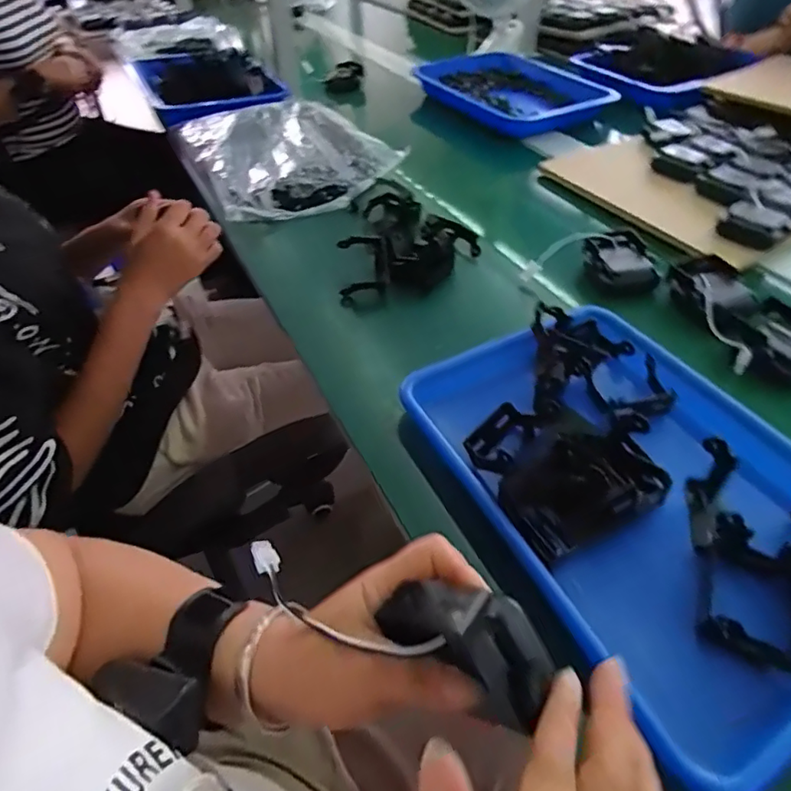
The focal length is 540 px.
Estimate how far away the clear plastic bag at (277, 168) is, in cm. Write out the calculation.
Edge pixels: (207, 191), (405, 150)
Physical size ≈ 32.9 cm
Size in the image = sqrt((405 - 207)^2 + (191 - 150)^2) = 202 px
Depth = focal length * physical size / size in the image = 540 * 32.9 / 202 = 88.0 cm
